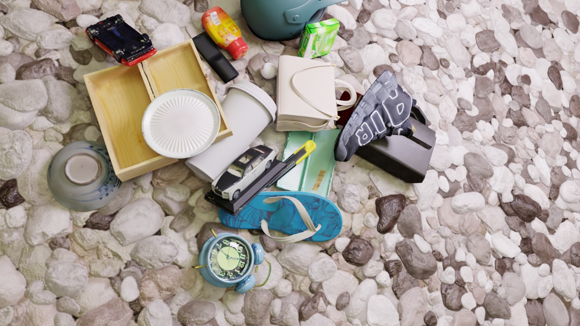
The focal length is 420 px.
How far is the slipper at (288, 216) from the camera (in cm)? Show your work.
Opposite edges: (219, 209), (341, 230)
Real size across the view ≈ 27.9 cm
Size in the image = √((341 − 219)² + (230 − 209)²) = 124 px
Depth = focal length × real size / size in the image = 420 × 27.9 / 124 = 94.5 cm
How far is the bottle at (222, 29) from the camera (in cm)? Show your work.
Opposite edges: (206, 10), (244, 55)
Real size across the view ≈ 14.6 cm
Size in the image = √((244 − 206)² + (55 − 10)²) = 59 px
Depth = focal length × real size / size in the image = 420 × 14.6 / 59 = 103.9 cm
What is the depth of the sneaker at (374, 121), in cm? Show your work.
Opposite edges: (396, 80), (335, 160)
Real size across the view ≈ 24.0 cm
Size in the image = √((396 − 335)² + (160 − 80)²) = 101 px
Depth = focal length × real size / size in the image = 420 × 24.0 / 101 = 99.8 cm
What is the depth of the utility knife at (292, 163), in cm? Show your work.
Opposite edges: (265, 186), (315, 142)
Real size across the view ≈ 15.7 cm
Size in the image = √((315 − 265)² + (186 − 142)²) = 67 px
Depth = focal length × real size / size in the image = 420 × 15.7 / 67 = 98.4 cm
